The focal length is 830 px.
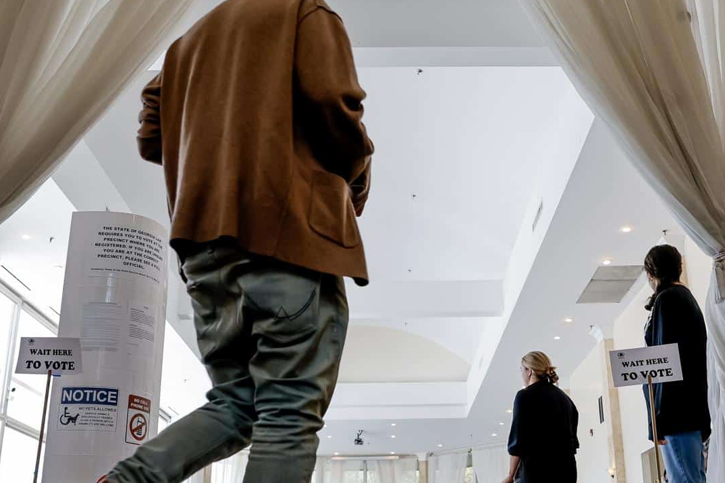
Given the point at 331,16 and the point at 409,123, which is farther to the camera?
the point at 409,123

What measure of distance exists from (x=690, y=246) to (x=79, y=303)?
6.61 metres

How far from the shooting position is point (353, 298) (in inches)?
420

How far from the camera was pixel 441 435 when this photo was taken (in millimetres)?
18355

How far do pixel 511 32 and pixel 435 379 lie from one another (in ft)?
42.4

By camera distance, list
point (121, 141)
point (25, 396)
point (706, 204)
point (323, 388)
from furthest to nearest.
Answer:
point (25, 396) → point (121, 141) → point (706, 204) → point (323, 388)

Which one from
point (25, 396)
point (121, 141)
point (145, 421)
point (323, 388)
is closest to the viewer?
point (323, 388)

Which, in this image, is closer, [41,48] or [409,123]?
[41,48]

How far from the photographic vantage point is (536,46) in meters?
5.34

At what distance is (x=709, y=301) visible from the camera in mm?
2643

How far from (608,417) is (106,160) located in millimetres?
7621

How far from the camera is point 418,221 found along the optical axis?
10.3 m

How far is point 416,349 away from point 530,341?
250 inches

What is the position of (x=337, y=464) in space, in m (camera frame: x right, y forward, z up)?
(-0.63, 20.99, -5.67)

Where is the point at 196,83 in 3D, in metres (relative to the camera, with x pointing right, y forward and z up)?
(-0.35, 1.76, 0.33)

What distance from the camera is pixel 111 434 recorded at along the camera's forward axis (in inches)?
121

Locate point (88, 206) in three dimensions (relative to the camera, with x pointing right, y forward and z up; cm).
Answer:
(-266, 817, 34)

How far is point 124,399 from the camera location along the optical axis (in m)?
3.13

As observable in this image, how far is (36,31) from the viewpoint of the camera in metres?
2.79

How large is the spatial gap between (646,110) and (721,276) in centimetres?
60

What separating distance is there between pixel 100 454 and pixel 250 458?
1747 mm

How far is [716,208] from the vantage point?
263cm

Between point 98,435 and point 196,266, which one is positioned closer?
point 196,266
